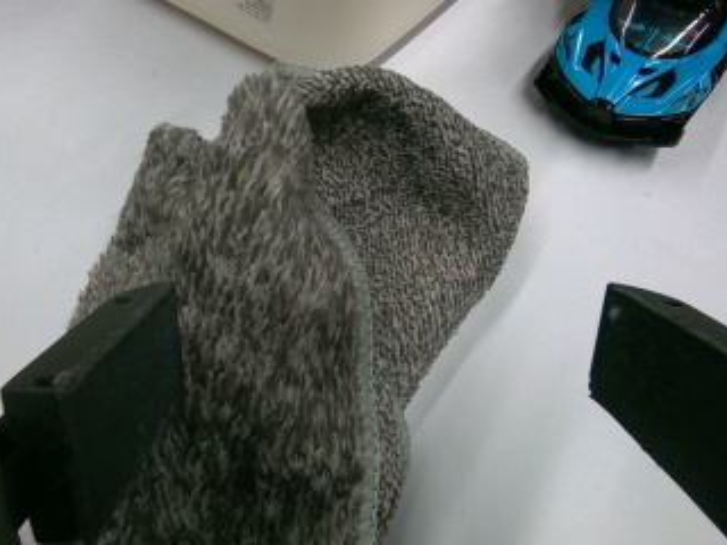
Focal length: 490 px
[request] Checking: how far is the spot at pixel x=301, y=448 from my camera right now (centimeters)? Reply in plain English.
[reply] Along the camera's viewing axis, the spot at pixel x=301, y=448 is 10.8cm out.
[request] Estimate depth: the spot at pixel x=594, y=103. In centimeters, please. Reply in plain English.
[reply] The spot at pixel x=594, y=103 lies at roughly 21.6cm from the camera.
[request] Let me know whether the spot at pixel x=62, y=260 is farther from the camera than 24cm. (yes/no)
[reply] No
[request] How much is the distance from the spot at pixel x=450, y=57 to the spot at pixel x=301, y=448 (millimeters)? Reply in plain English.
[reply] A straight line from the spot at pixel x=450, y=57 to the spot at pixel x=301, y=448 would be 215mm long.
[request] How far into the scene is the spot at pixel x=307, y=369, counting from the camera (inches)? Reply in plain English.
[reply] The range from the camera to the spot at pixel x=307, y=369 is 4.6in.
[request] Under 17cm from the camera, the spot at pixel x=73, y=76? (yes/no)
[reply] No
